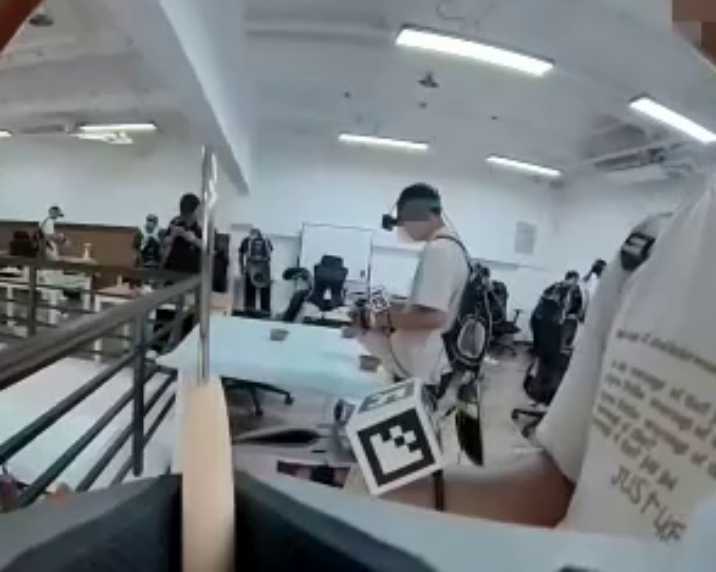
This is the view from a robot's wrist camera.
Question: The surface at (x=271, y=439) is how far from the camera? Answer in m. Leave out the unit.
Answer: 0.35

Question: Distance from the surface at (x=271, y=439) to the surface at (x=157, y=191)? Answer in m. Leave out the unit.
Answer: 5.82

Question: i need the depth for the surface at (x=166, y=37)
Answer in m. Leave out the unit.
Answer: 1.32

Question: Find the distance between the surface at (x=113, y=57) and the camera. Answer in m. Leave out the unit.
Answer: 3.20

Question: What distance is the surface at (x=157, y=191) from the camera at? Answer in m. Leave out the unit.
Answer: 5.06

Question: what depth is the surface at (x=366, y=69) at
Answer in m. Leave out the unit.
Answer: 4.20

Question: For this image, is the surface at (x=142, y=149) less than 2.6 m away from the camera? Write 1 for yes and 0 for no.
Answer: 0

